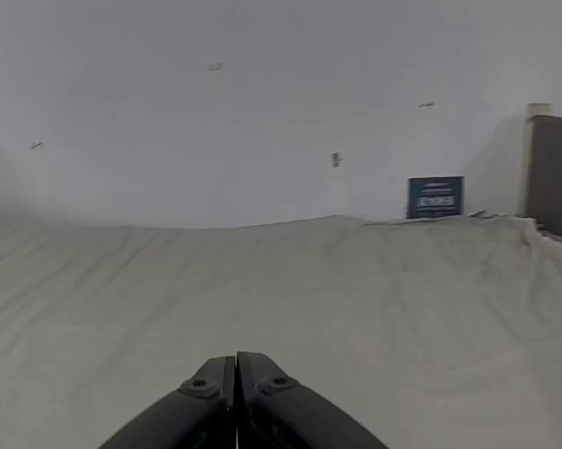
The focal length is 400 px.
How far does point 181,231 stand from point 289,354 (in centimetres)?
64.3

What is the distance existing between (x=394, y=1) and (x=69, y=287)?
1115 millimetres

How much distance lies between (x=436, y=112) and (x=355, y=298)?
0.675m

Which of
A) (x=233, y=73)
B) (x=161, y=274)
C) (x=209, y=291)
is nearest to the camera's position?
(x=209, y=291)

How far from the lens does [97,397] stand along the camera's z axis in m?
0.467

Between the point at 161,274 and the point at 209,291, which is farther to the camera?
the point at 161,274

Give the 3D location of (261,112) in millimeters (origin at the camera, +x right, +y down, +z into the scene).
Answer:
(-52, -321, 1120)

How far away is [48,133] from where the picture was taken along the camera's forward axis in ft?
3.811

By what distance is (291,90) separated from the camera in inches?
43.22

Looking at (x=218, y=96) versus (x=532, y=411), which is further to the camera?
(x=218, y=96)

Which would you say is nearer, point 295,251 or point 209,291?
point 209,291

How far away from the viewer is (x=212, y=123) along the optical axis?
3.722 ft

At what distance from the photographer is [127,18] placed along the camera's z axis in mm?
1040

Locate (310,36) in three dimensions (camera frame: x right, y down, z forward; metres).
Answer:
(0.092, -0.525, 1.047)

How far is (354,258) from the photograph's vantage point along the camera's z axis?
897 millimetres

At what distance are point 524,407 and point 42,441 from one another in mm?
584

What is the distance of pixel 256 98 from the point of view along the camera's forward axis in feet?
3.635

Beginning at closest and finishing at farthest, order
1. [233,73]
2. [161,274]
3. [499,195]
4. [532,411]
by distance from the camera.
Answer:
[532,411] < [161,274] < [233,73] < [499,195]

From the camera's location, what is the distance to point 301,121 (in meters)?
1.123

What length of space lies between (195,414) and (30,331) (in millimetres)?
676

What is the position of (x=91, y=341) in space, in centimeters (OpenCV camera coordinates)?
(-29.9, 19.5, 58.3)

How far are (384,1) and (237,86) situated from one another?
19.42 inches

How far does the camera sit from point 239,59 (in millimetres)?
1074
